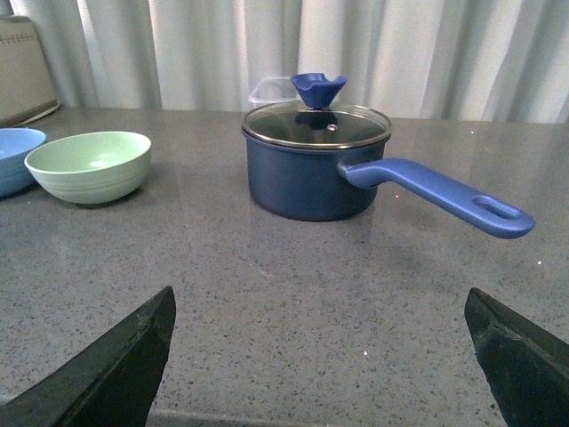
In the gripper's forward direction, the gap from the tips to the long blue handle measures 14.5 centimeters.
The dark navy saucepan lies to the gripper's right.
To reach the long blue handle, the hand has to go right.
